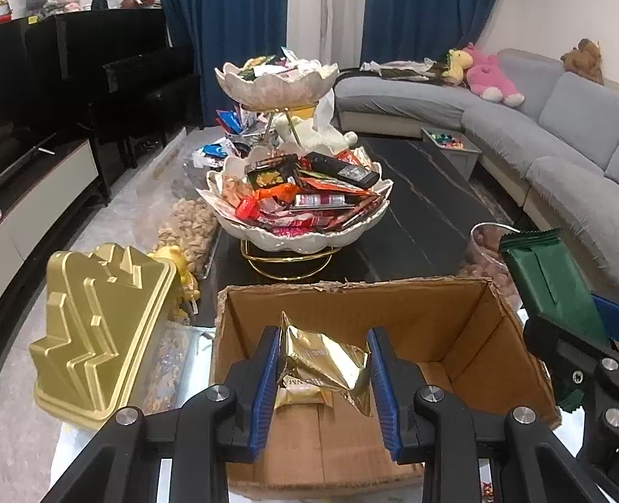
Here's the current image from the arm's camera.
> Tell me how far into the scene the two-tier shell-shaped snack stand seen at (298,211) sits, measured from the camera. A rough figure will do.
about 16 inches
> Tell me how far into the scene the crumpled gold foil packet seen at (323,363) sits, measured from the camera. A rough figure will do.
about 4 inches
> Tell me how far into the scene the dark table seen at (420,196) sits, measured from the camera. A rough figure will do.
about 26 inches
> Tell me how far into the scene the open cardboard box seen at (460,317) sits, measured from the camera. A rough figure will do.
about 11 inches
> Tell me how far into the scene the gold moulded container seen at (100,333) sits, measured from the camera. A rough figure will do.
about 9 inches
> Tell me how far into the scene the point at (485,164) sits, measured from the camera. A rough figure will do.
about 56 inches
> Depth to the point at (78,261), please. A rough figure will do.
about 9 inches
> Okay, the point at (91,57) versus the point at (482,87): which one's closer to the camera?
the point at (91,57)
